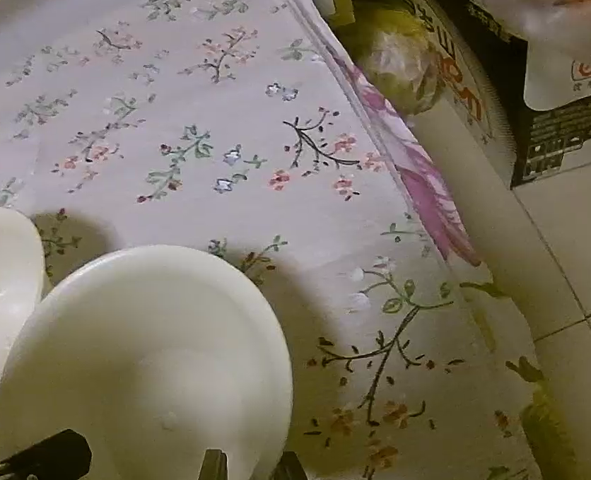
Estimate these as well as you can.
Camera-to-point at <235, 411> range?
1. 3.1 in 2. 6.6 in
2
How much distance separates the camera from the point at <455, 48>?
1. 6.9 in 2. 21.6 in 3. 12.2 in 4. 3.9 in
2
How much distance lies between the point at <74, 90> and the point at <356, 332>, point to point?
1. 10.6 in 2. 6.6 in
1
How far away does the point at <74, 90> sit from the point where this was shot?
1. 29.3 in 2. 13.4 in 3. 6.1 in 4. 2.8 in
2
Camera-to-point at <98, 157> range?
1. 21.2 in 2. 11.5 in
2
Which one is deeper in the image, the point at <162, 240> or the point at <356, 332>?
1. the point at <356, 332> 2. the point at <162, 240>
2
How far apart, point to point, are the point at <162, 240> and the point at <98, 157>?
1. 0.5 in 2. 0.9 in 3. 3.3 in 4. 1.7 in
3
